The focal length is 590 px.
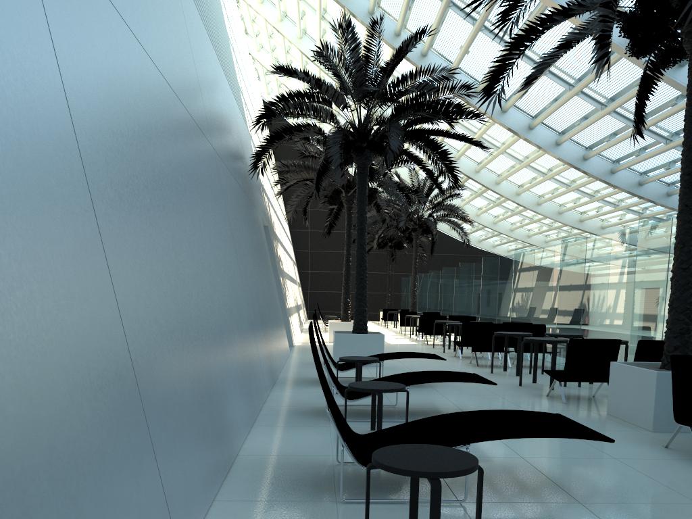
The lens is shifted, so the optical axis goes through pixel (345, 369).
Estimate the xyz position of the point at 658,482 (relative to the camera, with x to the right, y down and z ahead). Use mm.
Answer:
(2364, 860, 4456)

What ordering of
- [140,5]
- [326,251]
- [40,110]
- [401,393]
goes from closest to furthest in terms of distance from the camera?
[40,110] → [140,5] → [401,393] → [326,251]

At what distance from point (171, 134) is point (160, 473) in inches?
128

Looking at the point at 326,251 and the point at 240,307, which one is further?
the point at 326,251

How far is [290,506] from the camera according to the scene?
3776 mm

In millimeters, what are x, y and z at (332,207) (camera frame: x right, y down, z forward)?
(-429, -5248, 19165)

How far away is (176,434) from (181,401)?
0.30 meters

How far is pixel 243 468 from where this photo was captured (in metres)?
4.58

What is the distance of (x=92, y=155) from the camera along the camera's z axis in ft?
9.39

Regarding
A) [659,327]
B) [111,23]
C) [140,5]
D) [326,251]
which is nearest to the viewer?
[111,23]

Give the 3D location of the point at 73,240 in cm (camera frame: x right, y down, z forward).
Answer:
(-112, -53, 242)

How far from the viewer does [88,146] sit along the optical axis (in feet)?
9.29

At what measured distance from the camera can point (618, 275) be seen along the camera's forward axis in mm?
10418

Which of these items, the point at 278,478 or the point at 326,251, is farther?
the point at 326,251

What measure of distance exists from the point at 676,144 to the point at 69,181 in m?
16.1

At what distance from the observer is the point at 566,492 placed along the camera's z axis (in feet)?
13.7

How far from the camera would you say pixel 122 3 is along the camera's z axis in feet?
13.6

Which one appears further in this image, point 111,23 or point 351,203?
point 351,203

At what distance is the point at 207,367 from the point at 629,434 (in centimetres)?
437

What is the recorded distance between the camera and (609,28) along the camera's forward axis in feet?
17.1

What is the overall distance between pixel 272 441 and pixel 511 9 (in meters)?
6.07

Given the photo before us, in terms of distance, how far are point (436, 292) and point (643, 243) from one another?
55.9 ft

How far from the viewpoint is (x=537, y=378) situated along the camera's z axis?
34.6 feet
